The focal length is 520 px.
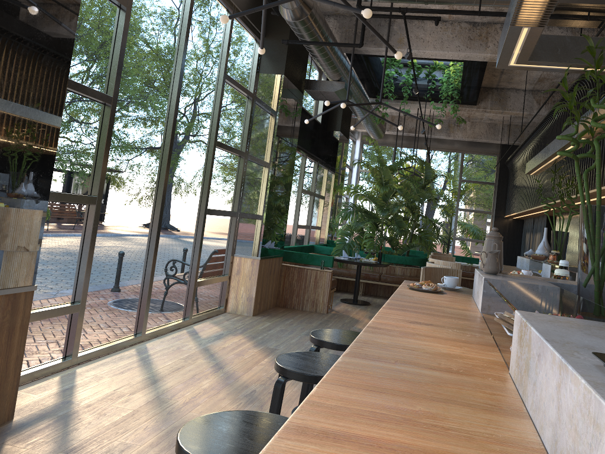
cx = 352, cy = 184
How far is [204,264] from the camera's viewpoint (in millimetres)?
6366

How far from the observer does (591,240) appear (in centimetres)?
228

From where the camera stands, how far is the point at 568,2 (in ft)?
13.9

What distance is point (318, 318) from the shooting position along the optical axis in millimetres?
7357

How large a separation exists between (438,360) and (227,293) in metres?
6.07

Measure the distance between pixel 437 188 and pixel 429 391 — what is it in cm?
1400

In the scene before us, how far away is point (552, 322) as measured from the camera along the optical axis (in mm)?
1146

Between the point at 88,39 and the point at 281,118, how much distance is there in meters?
3.44

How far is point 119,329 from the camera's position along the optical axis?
15.7 feet

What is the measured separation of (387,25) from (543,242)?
3829mm

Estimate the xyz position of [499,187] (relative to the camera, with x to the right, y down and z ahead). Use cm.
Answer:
(402, 6, 1435)

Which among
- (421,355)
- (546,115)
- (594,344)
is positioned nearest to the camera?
(594,344)

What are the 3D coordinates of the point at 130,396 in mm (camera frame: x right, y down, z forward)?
(-1535, 1465, 3637)

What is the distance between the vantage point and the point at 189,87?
5573 millimetres

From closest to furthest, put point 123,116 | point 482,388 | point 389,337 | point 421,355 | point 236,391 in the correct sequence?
1. point 482,388
2. point 421,355
3. point 389,337
4. point 236,391
5. point 123,116

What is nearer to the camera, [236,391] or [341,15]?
[236,391]

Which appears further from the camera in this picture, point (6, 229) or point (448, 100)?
point (448, 100)

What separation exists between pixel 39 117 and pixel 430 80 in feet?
27.5

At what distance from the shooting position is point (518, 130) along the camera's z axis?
1377cm

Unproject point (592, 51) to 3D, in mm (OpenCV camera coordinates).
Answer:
(1039, -578, 2274)

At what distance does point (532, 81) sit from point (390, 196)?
3.63m

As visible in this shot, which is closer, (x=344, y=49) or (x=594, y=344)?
(x=594, y=344)

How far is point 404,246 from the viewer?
36.3 ft
